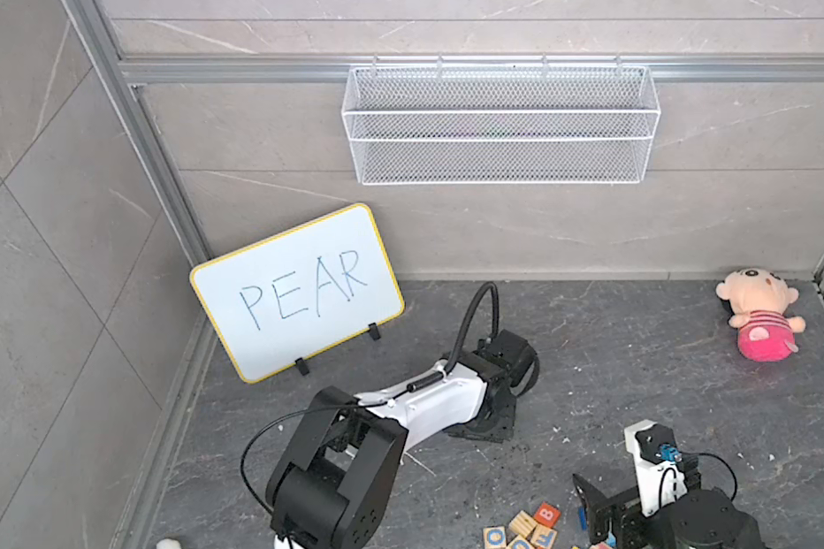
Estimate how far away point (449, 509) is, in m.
0.94
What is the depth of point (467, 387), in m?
0.70
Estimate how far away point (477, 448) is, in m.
1.01
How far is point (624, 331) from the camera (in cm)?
116.0
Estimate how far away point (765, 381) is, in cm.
108.6
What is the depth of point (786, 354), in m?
1.07
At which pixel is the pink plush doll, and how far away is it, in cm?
(759, 301), 111.3 cm
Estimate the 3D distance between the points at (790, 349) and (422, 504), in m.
0.65
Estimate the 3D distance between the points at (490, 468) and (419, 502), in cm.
11.8
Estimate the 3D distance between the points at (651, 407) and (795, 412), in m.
0.24
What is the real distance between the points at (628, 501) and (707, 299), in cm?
64.8
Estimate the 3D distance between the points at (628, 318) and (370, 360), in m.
0.47
